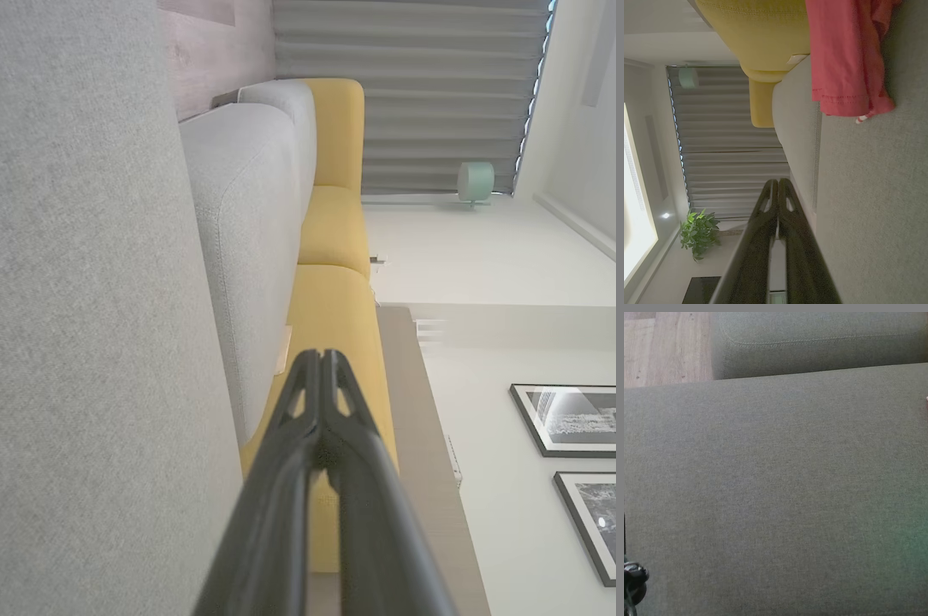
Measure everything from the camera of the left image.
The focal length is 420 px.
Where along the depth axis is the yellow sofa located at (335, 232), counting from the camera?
The yellow sofa located at (335, 232) sits about 81 inches away.

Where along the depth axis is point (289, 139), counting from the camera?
Point (289, 139) sits about 53 inches away.

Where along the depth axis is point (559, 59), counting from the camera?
Point (559, 59) sits about 127 inches away.

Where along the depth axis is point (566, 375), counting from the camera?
Point (566, 375) sits about 81 inches away.

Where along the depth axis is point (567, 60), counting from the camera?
Point (567, 60) sits about 126 inches away.

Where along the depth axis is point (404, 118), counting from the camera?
Point (404, 118) sits about 140 inches away.

